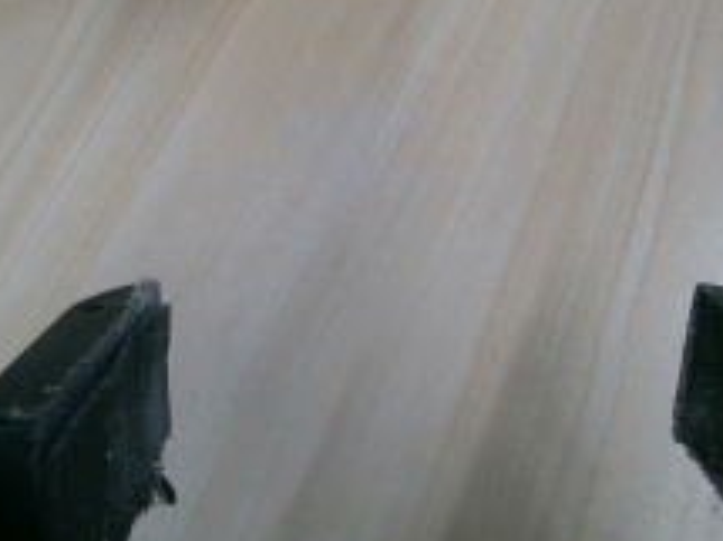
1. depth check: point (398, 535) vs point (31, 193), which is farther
point (31, 193)
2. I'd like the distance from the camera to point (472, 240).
15.6 centimetres
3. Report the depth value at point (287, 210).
16.1 centimetres
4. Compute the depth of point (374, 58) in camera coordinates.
17.5 centimetres
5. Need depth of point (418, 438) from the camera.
14.0 centimetres
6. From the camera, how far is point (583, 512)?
13.3 centimetres
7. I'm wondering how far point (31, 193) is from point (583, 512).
13.5 centimetres
